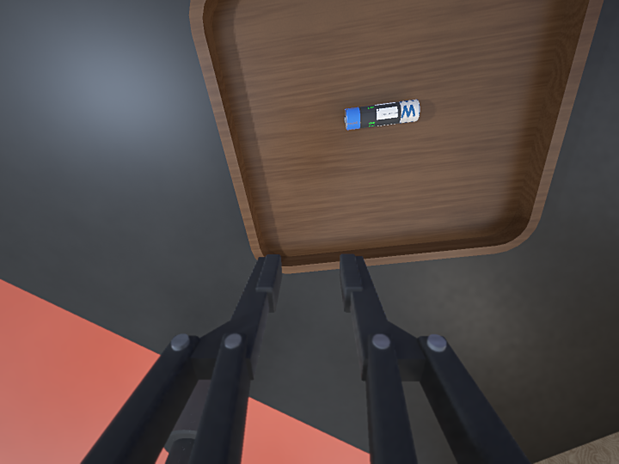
<question>What's the depth of the battery at pixel (x=382, y=114) in this frame in centimetres? Return JSON.</question>
<answer>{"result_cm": 18.3}</answer>
<question>Range to the tray at pixel (x=396, y=174) in centimetres? Return JSON.</question>
<answer>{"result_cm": 21.7}</answer>
<question>I'd like the distance from the camera to point (x=321, y=131). (in centimetres) Return JSON.</question>
<answer>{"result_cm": 20.3}</answer>
<question>Report the depth value at point (x=521, y=29). (in centimetres) Return JSON.</question>
<answer>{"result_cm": 17.1}</answer>
